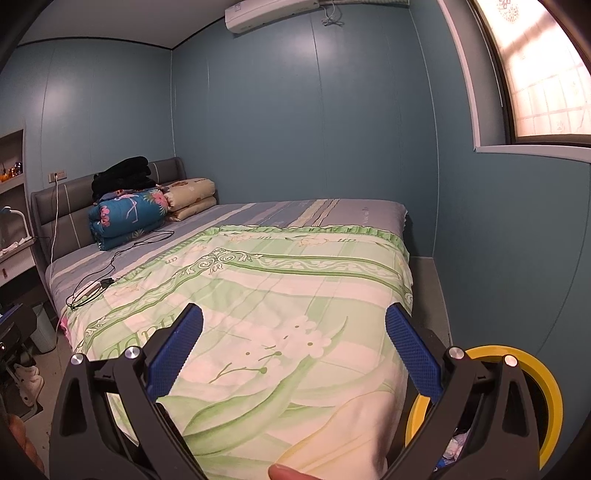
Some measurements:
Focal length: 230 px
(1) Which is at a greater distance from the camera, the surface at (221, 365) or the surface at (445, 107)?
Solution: the surface at (445, 107)
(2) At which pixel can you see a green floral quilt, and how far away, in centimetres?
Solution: (281, 295), 54.5 centimeters
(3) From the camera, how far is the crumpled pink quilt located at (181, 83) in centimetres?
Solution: I can't answer that: there isn't a crumpled pink quilt in the photo.
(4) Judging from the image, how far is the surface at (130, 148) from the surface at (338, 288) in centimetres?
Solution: That's roughly 248.6 centimeters.
